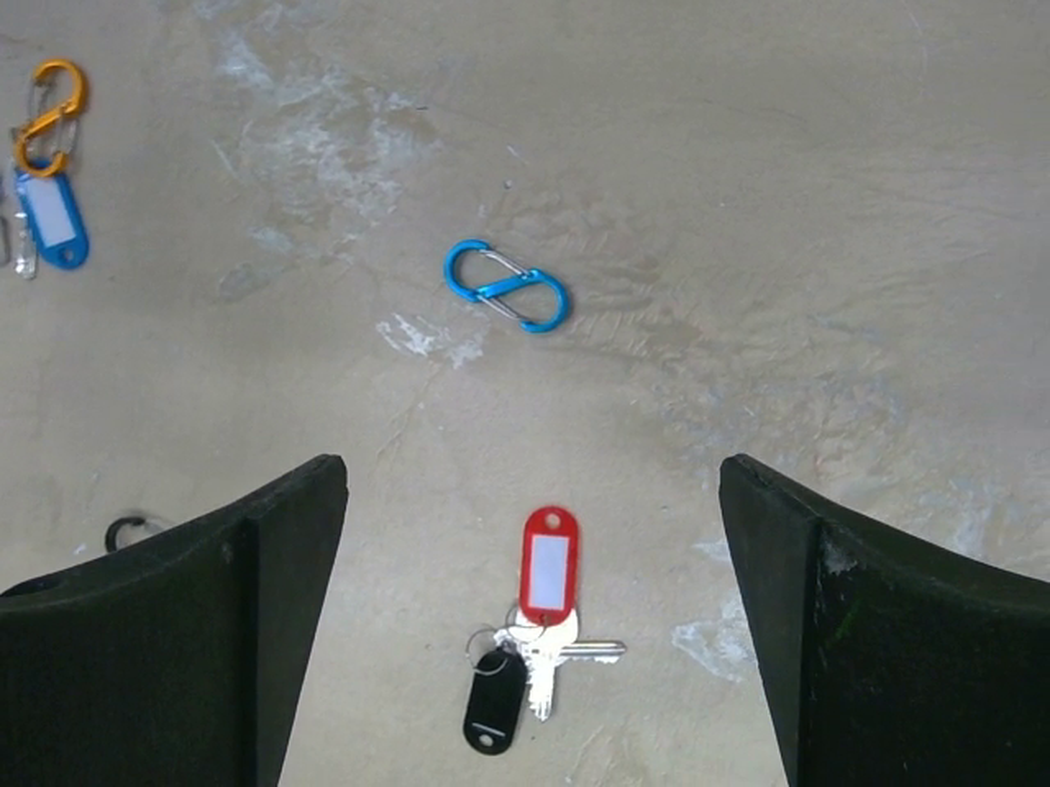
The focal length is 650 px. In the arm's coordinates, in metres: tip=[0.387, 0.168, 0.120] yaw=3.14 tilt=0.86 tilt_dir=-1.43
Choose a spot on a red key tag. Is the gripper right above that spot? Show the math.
Red key tag: pixel (545, 597)
Going straight down, the gripper lands at: (579, 430)
Gap right in the picture ≈ -0.014 m
Gap up in the picture ≈ -0.068 m
Picture right, in the arm's axes = (cos(yaw), sin(yaw)) = (cos(3.14), sin(3.14)) = (-1.000, 0.002)
Picture up, in the arm's axes = (-sin(yaw), cos(yaw)) = (-0.002, -1.000)
Move = gap right × picture right + gap up × picture up = -0.014 × (-1.000, 0.002) + (-0.068) × (-0.002, -1.000) = (0.014, 0.068) m
New position = tip + move = (0.387, 0.168) + (0.014, 0.068) = (0.401, 0.236) m
Length of the move = √(0.014² + 0.068²) = 0.069 m
Lined up (within 0.02 m)? 0.069 ≥ 0.02, so no
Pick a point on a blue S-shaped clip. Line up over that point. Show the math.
Blue S-shaped clip: pixel (486, 294)
Going straight down, the gripper lands at: (579, 430)
Gap right in the picture ≈ -0.035 m
Gap up in the picture ≈ 0.054 m
Picture right, in the arm's axes = (cos(yaw), sin(yaw)) = (cos(3.14), sin(3.14)) = (-1.000, 0.002)
Picture up, in the arm's axes = (-sin(yaw), cos(yaw)) = (-0.002, -1.000)
Move = gap right × picture right + gap up × picture up = -0.035 × (-1.000, 0.002) + 0.054 × (-0.002, -1.000) = (0.035, -0.054) m
New position = tip + move = (0.387, 0.168) + (0.035, -0.054) = (0.422, 0.114) m
Length of the move = √(0.035² + (-0.054)²) = 0.064 m
Lined up before the move (within 0.02 m)? 0.064 ≥ 0.02, so no
